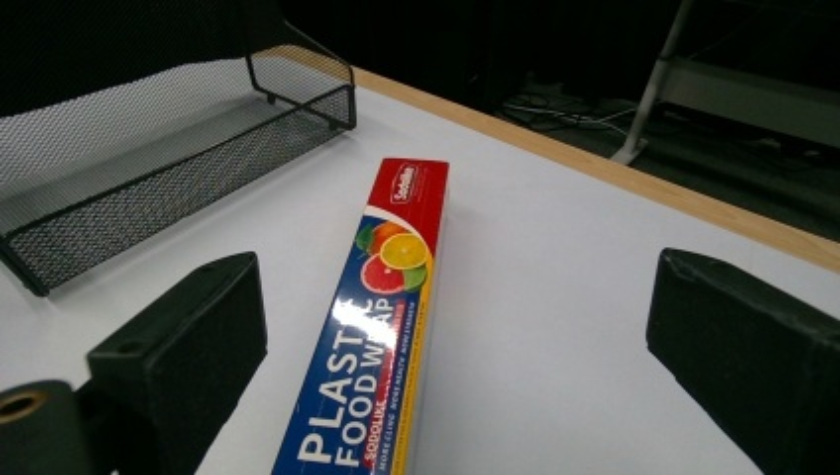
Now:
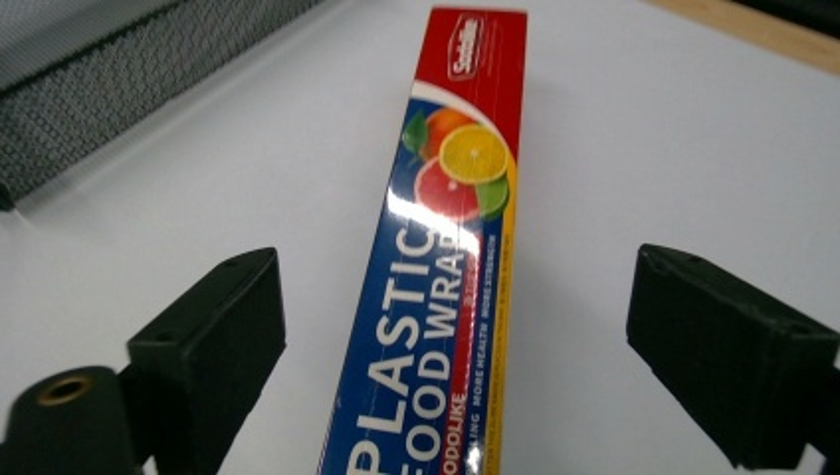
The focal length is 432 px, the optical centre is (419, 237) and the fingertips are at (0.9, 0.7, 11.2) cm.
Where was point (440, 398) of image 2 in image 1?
[368, 404]
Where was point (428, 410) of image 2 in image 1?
[359, 412]
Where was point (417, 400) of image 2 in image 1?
[352, 405]
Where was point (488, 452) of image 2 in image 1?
[399, 439]
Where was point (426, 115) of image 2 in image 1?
[374, 226]
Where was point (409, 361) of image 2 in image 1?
[348, 381]
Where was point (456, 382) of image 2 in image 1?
[380, 393]
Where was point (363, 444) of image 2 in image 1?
[311, 435]
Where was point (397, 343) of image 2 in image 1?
[341, 370]
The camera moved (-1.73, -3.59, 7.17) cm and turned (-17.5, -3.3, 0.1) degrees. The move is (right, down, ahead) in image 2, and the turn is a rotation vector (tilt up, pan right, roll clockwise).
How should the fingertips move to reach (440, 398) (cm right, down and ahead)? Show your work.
Same point in image 1: (368, 404)
Lens distortion: small
With the camera's turn undone = (368, 404) rotated by (17.5, 3.3, -0.1) degrees = (396, 264)
Shift in y = 264 - 398 = -134 px
Pixels from centre = 264 - 237 = 27 px
Depth = (focal length * move down - pixels from centre * move ahead) / shift = (432 * (-3.59) - 27 * 7.17) / (-134) = (-1550.88 - 193.59) / (-134) = -1744.47 / (-134) = 13.0 cm
Right of the camera = (x - centre x) * depth / focal length = (440 - 419) * 13.0 / 432 = 0.6 cm
Down from the camera = (y - centre y) * depth / focal length = (398 - 237) * 13.0 / 432 = 4.8 cm
From the fingertips = (right, down, depth) - fingertips = (0.6, 4.8, 13.0) - (0.9, 0.7, 11.2) = (-0.3, 4.1, 1.8) cm
Would the fingertips close on that exact spot? no
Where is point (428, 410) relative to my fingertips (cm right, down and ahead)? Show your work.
Same point in image 1: (359, 412)
Lens distortion: small
With the camera's turn undone = (359, 412) rotated by (17.5, 3.3, -0.1) degrees = (388, 271)
Shift in y = 271 - 410 = -139 px
Pixels from centre = 271 - 237 = 34 px
Depth = (focal length * move down - pixels from centre * move ahead) / shift = (432 * (-3.59) - 34 * 7.17) / (-139) = (-1550.88 - 243.78) / (-139) = -1794.66 / (-139) = 12.9 cm
Right of the camera = (x - centre x) * depth / focal length = (428 - 419) * 12.9 / 432 = 0.3 cm
Down from the camera = (y - centre y) * depth / focal length = (410 - 237) * 12.9 / 432 = 5.2 cm
From the fingertips = (right, down, depth) - fingertips = (0.3, 5.2, 12.9) - (0.9, 0.7, 11.2) = (-0.6, 4.5, 1.7) cm
Would the fingertips close on that exact spot? no
